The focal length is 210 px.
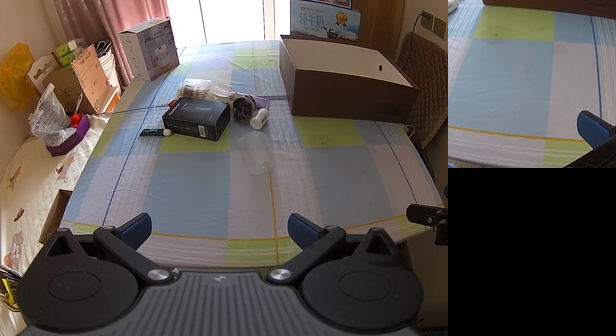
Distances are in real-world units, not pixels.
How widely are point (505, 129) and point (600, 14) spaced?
0.965ft

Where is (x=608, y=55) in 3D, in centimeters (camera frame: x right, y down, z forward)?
(13.3, -4.6, 35.0)

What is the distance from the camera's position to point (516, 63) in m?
0.342

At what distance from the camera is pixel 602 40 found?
372 millimetres

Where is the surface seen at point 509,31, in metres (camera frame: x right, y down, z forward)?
(-0.042, -0.097, 0.385)

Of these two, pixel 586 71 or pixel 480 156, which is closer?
pixel 480 156

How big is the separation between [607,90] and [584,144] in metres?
0.094

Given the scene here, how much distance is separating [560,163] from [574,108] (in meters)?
0.082

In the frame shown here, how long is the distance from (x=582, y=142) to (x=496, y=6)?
323mm

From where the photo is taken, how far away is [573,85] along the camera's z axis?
12.54 inches

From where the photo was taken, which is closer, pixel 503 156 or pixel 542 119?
pixel 503 156

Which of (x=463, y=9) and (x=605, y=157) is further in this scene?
(x=463, y=9)

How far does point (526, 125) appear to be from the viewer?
0.931 feet

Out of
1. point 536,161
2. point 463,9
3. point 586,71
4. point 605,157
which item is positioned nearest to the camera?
point 605,157

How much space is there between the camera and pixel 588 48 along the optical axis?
360 millimetres

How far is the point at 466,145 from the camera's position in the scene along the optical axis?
0.264 metres

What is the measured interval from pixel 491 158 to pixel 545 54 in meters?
0.189

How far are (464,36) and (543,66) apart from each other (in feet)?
0.533

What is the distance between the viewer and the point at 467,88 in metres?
0.314

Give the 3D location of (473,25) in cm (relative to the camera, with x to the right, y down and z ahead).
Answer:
(-11.4, -11.5, 39.5)

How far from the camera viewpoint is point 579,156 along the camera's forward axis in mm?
259

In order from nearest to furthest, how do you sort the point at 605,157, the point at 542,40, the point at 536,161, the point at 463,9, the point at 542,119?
1. the point at 605,157
2. the point at 536,161
3. the point at 542,119
4. the point at 542,40
5. the point at 463,9

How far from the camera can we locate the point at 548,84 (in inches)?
12.60
